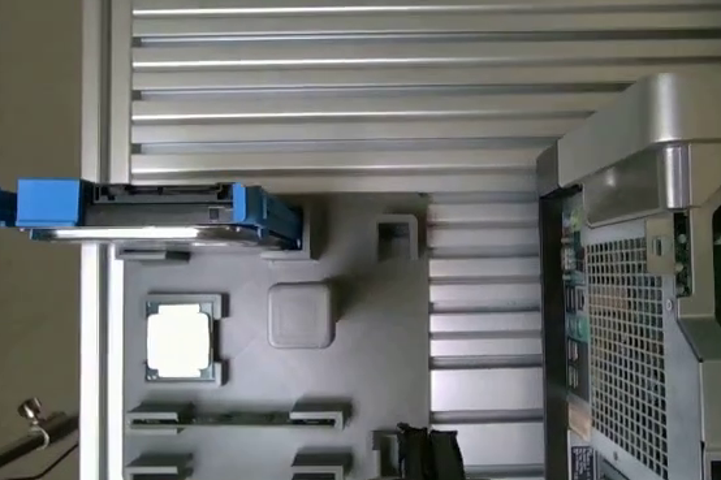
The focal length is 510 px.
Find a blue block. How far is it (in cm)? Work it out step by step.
Pixel: (50, 203)
Edges: (18, 202), (84, 204)
Size in pixels = √((84 − 18)² + (204 − 202)²) = 66 px
Actual size ≈ 2.8 cm
Distance from the camera = focal length × actual size ÷ size in pixels = 510 × 2.8 ÷ 66 = 21.6 cm
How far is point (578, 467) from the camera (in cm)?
34.9
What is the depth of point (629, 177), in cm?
25.0
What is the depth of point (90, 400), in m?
0.366
